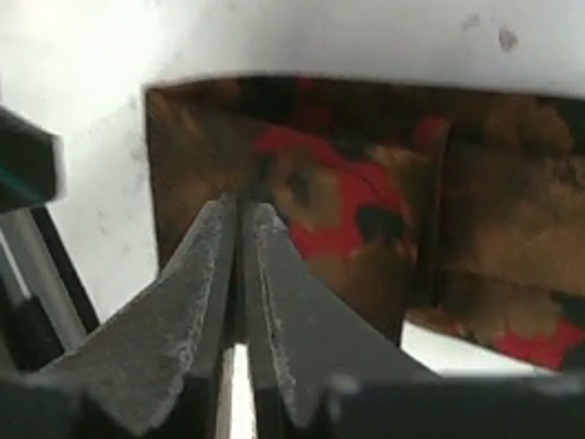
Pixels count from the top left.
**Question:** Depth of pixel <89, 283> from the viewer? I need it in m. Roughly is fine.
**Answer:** about 0.33 m

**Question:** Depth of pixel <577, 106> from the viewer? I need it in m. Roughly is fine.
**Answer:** about 0.21 m

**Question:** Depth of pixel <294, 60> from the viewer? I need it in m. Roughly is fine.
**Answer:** about 0.26 m

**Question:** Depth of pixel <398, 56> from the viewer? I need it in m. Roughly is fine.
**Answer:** about 0.24 m

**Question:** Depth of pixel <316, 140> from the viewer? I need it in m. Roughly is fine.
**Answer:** about 0.20 m

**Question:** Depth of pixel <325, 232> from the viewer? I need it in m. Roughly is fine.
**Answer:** about 0.20 m

